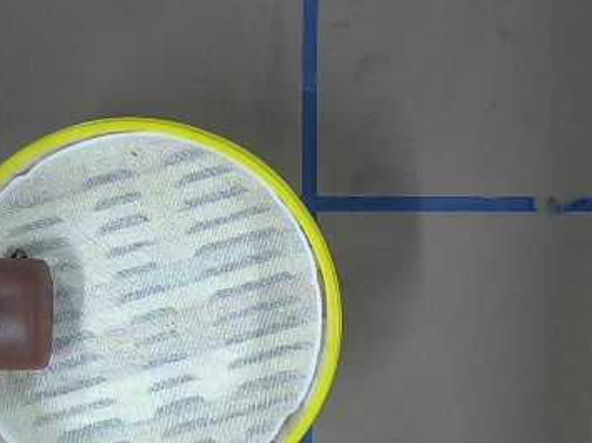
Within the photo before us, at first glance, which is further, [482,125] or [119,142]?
[482,125]

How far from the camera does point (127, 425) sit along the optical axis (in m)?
0.45

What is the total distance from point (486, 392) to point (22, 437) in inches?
12.28

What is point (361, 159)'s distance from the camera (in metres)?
0.53

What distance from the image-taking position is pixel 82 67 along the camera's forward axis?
52.1 centimetres

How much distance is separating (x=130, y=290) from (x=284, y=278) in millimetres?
90

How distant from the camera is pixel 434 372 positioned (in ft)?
1.78

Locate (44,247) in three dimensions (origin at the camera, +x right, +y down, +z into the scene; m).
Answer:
(-0.146, 0.015, 0.440)

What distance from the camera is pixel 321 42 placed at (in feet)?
1.73

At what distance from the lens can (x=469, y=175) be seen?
0.54 m

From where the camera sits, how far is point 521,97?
53.6 cm

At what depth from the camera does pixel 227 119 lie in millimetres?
528

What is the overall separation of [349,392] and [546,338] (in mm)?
142

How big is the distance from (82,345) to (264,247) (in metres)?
0.12

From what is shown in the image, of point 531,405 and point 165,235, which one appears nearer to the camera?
point 165,235

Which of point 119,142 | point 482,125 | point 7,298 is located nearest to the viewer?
point 7,298

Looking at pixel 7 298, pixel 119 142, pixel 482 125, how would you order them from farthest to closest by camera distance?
pixel 482 125 > pixel 119 142 > pixel 7 298

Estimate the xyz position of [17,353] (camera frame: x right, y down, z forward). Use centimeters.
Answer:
(-15.1, 7.2, 40.8)

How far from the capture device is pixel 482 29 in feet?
1.75

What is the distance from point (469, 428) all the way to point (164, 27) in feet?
1.15

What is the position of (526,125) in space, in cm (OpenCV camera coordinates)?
(15.6, -6.5, 53.7)

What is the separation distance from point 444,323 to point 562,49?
0.665 feet
